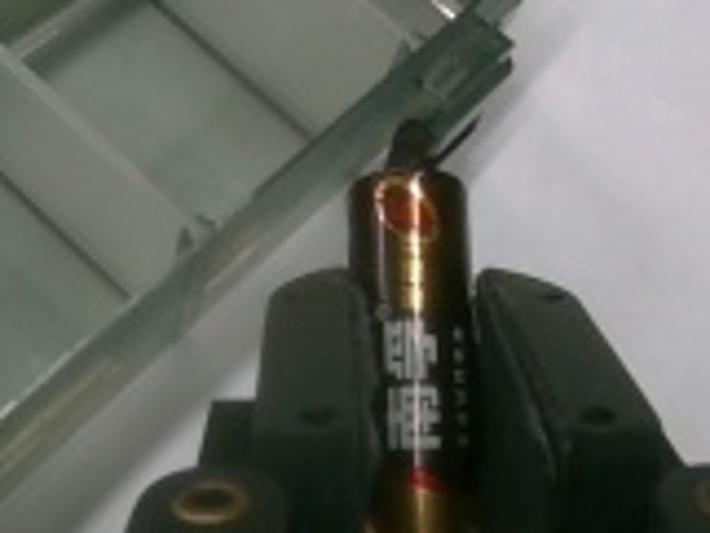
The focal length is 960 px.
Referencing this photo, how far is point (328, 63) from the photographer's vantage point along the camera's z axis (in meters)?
0.17

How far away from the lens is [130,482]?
0.15 m

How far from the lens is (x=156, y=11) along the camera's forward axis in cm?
19.1

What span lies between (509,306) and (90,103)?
0.11 metres

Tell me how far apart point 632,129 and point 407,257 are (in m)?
0.13

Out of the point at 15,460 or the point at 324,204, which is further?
the point at 324,204

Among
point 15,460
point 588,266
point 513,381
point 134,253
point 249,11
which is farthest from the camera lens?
point 588,266

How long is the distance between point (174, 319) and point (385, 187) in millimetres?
62

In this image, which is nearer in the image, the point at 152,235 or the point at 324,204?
the point at 152,235

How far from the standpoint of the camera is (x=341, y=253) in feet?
0.59

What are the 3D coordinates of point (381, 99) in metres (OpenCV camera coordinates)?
(0.004, -0.026, 0.150)

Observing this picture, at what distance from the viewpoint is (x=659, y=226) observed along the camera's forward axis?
0.20 meters

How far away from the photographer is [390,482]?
3.60 inches

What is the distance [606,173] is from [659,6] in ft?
0.17

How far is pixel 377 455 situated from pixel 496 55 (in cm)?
9.3

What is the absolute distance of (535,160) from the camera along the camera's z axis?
0.20 meters

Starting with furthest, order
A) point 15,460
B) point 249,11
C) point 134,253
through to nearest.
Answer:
point 249,11
point 134,253
point 15,460

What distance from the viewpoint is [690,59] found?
0.736ft

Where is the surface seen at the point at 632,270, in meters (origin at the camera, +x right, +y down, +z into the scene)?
(0.056, 0.001, 0.197)

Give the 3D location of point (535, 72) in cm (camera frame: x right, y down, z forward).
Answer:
(3.9, -4.2, 21.1)

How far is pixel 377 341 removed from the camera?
0.312 feet

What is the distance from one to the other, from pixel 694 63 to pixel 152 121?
12.6 cm

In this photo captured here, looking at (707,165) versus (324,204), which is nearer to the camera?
(324,204)
